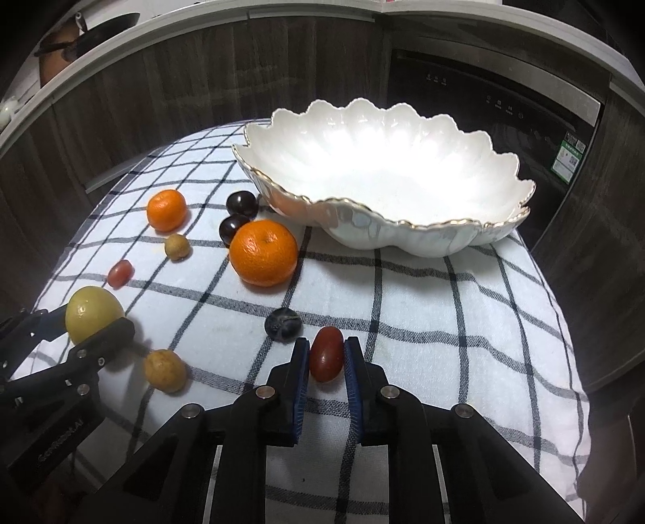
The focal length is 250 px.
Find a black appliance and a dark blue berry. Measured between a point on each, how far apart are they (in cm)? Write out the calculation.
Black appliance: pixel (504, 109), depth ~ 30.0 cm
Dark blue berry: pixel (283, 325), depth ~ 14.0 cm
Offset in the image plane ~ 51.1 cm
Depth offset = 30.0 - 14.0 = 16.0 cm
Straight-line distance = sqrt(offset in the image plane**2 + depth offset**2) = sqrt(51.1**2 + 16.0**2) = 53.5 cm
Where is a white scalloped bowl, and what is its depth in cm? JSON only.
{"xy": [403, 232], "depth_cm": 13.0}
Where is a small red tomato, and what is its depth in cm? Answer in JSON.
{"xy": [327, 360], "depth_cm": 11.2}
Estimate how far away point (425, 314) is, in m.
0.155
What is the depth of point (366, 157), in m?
0.288
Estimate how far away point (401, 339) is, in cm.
14.5
